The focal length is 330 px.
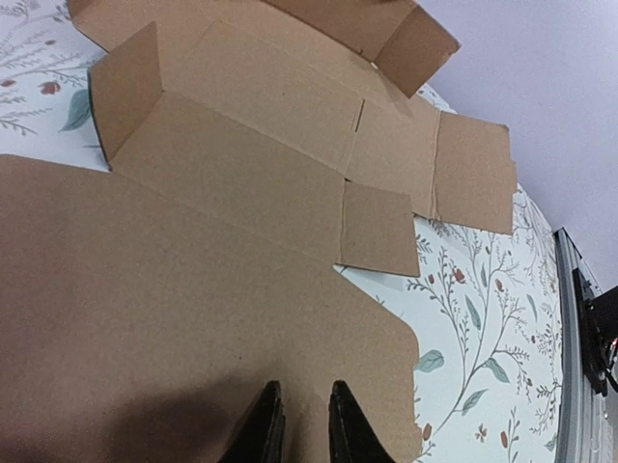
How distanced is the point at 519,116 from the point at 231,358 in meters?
0.529

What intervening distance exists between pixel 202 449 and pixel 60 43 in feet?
0.690

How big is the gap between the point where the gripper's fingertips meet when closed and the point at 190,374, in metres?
0.037

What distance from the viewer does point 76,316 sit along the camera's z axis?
0.262ft

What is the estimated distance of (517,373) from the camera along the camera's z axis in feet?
0.577

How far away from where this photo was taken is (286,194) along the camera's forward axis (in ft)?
0.503

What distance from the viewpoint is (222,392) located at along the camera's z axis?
0.092 meters

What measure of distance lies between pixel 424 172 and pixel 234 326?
0.167 metres

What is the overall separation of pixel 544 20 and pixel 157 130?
533 millimetres

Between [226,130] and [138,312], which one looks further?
[226,130]

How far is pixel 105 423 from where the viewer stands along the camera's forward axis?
0.225 ft

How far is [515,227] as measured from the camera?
310 mm

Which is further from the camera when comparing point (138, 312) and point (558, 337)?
point (558, 337)

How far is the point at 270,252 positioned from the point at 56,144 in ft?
0.335

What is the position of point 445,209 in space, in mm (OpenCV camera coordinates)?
(93, -11, 207)

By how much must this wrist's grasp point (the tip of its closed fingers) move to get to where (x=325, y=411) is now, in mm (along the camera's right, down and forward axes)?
(7, 13, 12)

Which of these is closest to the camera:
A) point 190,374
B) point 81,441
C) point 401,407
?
point 81,441

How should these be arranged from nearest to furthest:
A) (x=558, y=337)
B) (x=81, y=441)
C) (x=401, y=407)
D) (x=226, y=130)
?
(x=81, y=441) → (x=401, y=407) → (x=226, y=130) → (x=558, y=337)

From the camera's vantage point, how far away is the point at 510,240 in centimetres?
28.1

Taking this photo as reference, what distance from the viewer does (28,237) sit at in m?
0.081

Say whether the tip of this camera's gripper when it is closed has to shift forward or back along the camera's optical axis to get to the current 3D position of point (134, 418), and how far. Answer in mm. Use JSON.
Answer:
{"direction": "back", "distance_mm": 19}

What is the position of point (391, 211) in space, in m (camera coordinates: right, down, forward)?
(0.047, -0.008, 0.178)

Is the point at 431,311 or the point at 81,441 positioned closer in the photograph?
the point at 81,441

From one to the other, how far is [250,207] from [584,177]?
553 mm

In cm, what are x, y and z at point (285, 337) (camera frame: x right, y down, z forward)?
(-0.8, 4.0, 11.4)

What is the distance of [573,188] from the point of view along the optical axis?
42.3cm

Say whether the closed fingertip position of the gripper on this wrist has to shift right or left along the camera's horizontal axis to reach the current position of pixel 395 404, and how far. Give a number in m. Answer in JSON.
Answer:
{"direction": "right", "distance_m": 0.036}
